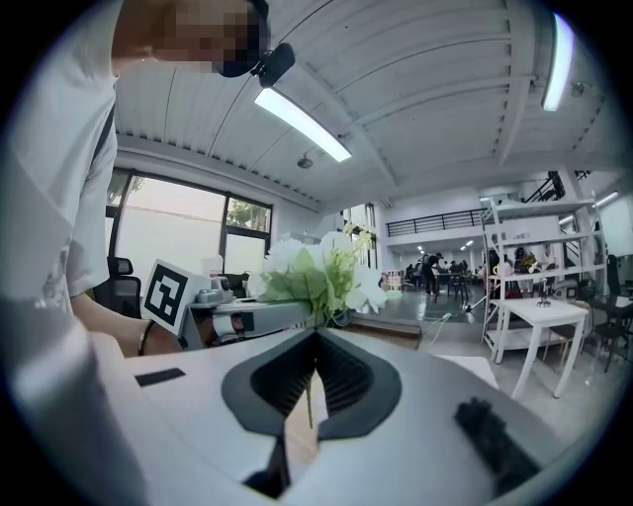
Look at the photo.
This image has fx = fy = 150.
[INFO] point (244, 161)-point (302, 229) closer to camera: point (244, 161)
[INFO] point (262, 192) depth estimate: 9 ft
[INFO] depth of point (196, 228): 7 ft
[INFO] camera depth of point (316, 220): 12 ft
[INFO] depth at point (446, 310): 8 ft
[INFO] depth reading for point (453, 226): 14 ft
